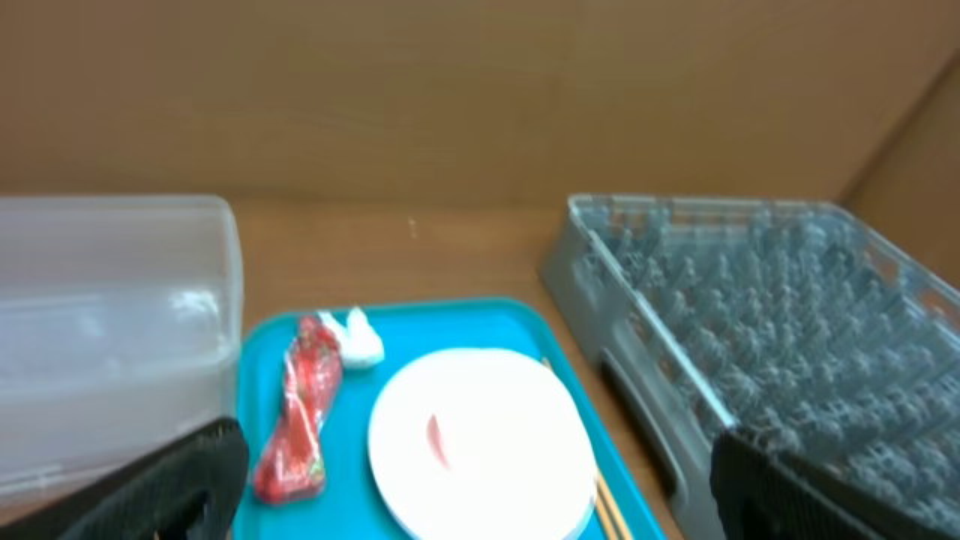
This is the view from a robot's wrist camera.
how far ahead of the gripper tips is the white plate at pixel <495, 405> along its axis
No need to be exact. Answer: The white plate at pixel <495, 405> is 262 mm ahead.
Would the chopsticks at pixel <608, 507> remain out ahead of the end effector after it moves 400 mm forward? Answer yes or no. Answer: no
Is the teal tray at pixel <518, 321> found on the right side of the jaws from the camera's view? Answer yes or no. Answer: yes
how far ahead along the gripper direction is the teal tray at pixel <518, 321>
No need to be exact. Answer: 390 mm.
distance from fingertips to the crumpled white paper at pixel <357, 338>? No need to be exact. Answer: About 349 mm.
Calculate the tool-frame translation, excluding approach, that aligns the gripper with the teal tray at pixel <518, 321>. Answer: Aligning the claw with the teal tray at pixel <518, 321> in the end effector's frame takes 41 mm right and 215 mm down.
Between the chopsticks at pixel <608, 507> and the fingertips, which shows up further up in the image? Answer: The fingertips are further up in the image.
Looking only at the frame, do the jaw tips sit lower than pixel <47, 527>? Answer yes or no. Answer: No.
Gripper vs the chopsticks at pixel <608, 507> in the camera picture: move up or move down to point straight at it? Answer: Down from the camera's view.
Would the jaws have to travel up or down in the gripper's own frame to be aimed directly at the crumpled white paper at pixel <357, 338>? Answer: In the tool frame, pointing straight at the crumpled white paper at pixel <357, 338> requires the gripper to move down.
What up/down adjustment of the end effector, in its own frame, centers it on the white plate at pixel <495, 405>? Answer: For the arm to point straight at the white plate at pixel <495, 405>, its up/down shift in the tool frame is 222 mm down.
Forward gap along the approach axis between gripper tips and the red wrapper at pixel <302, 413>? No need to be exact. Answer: 211 mm forward.
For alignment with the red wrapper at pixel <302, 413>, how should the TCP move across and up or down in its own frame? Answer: In the end effector's frame, pointing the fingers straight at the red wrapper at pixel <302, 413> calls for a shift of 135 mm left and 185 mm down.
